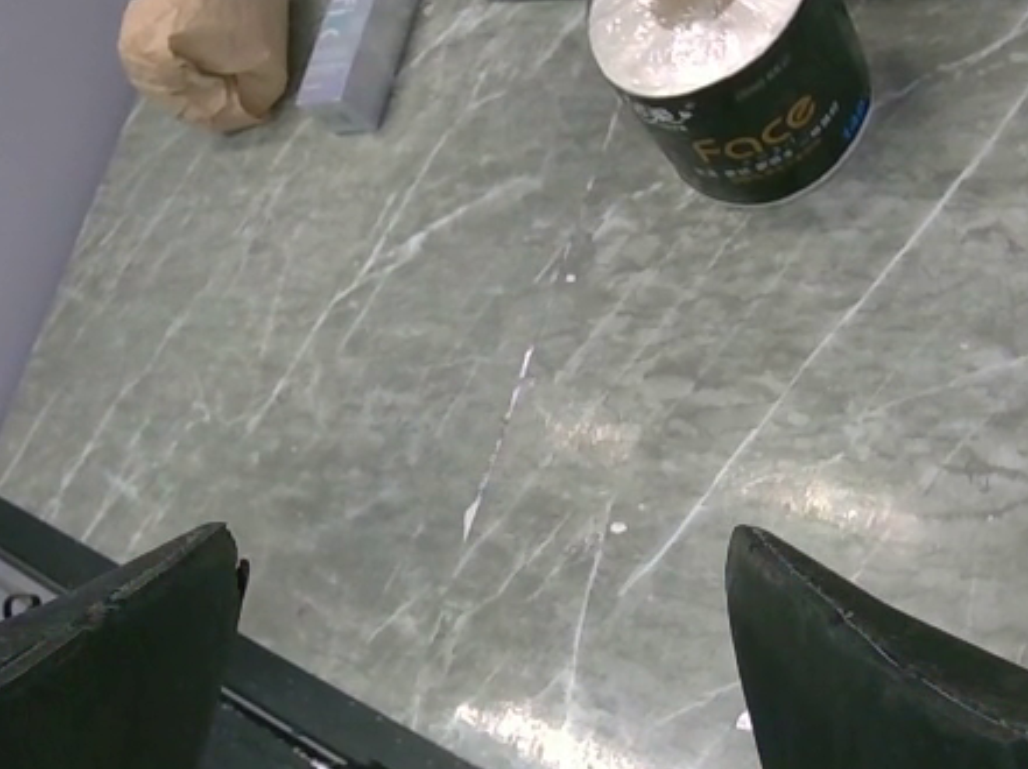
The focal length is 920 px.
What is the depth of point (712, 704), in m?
0.40
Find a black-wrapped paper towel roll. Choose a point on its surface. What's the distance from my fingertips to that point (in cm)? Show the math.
Where the fingertips would meet: at (479, 549), depth: about 14.9 cm
Black-wrapped paper towel roll: at (719, 26), depth: about 36.6 cm
Forward = object depth - fingertip depth = 36.6 - 14.9 = 21.7 cm
Right of the fingertips: about 8.8 cm
Down from the fingertips: about -18.2 cm
Total distance = sqrt(forward^2 + right^2 + down^2) = sqrt(21.7^2 + 8.8^2 + (-18.2)^2) = 29.7 cm
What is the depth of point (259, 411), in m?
0.61
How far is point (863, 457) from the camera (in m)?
0.39
